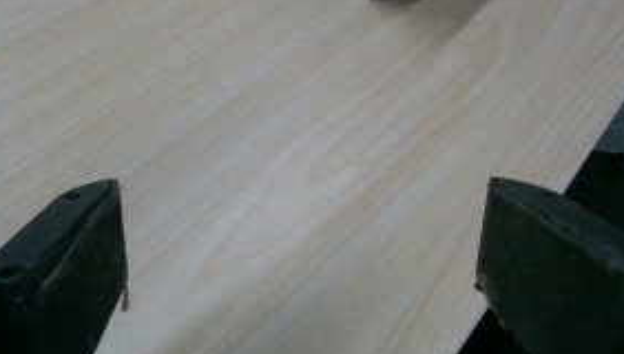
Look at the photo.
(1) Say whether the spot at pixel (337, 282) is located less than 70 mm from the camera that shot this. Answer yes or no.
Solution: no
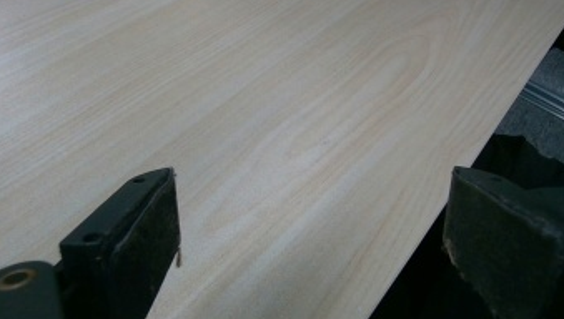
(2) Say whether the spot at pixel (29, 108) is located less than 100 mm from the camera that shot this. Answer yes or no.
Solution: no
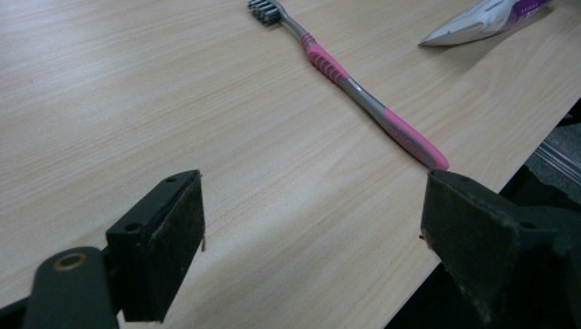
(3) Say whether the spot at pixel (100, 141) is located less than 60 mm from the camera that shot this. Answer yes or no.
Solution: no
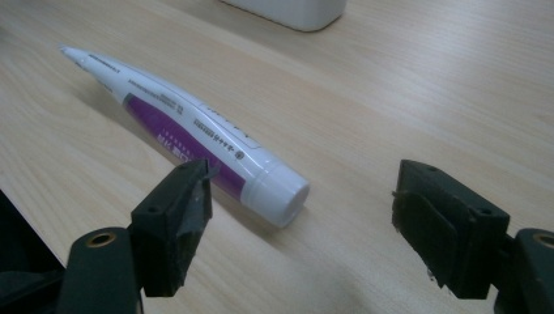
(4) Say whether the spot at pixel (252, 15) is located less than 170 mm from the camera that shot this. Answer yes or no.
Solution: no
